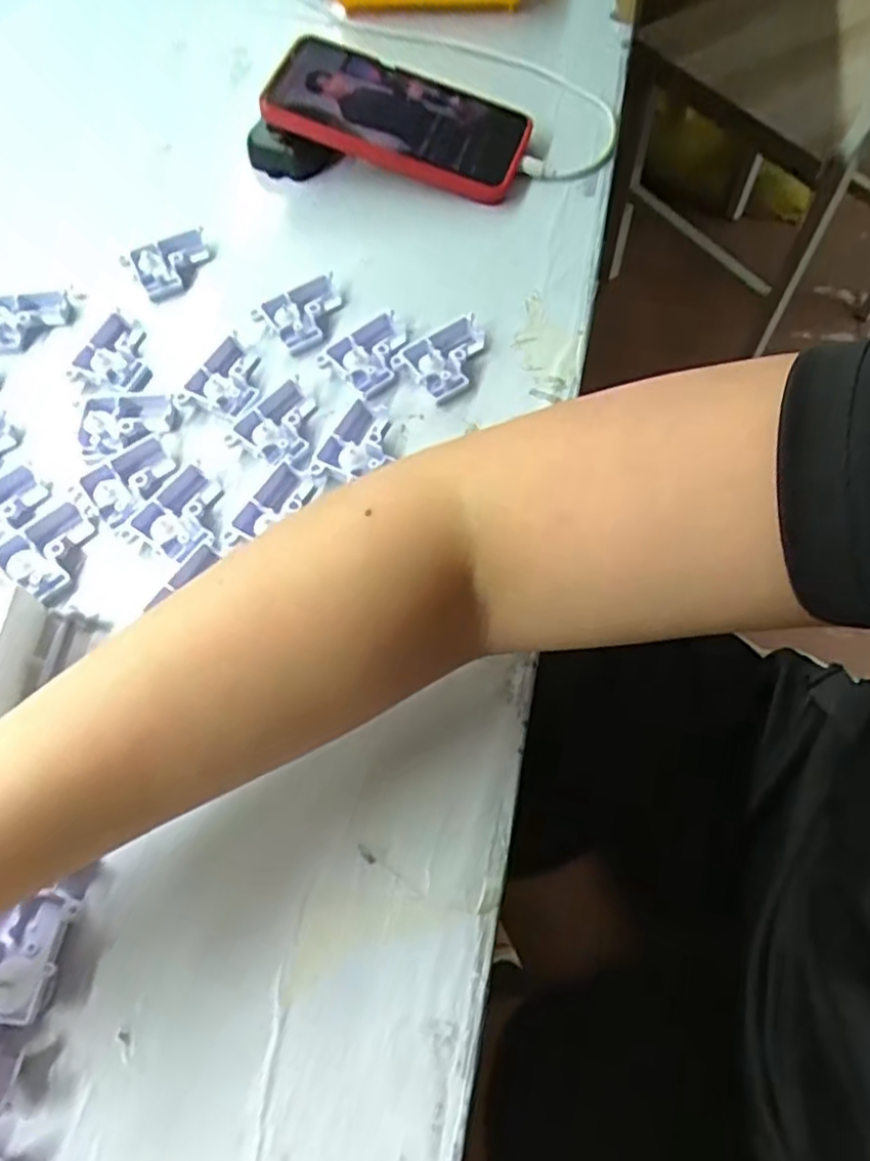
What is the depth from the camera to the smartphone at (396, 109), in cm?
44.1
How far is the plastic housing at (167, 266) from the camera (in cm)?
41.9
